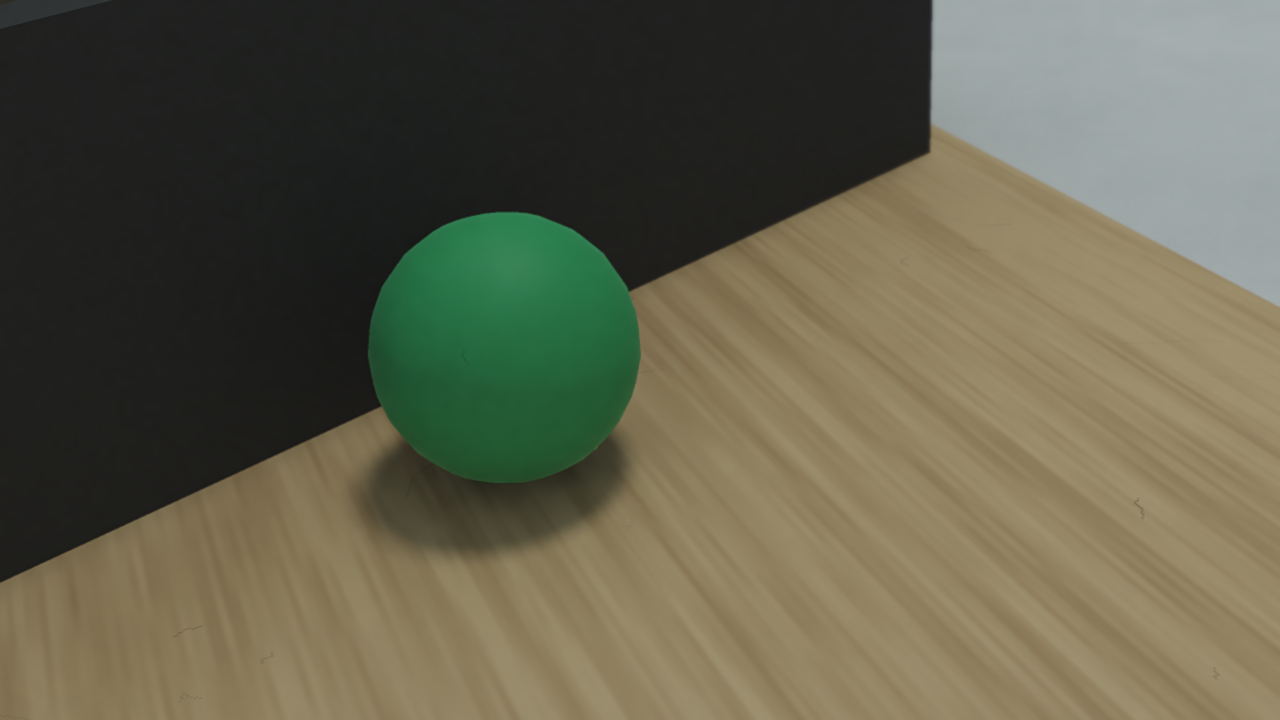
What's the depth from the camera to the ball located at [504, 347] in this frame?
Depth: 0.196 m.
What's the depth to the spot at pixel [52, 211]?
Approximately 0.196 m.
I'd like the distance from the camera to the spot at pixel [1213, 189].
Estimated at 0.292 m.
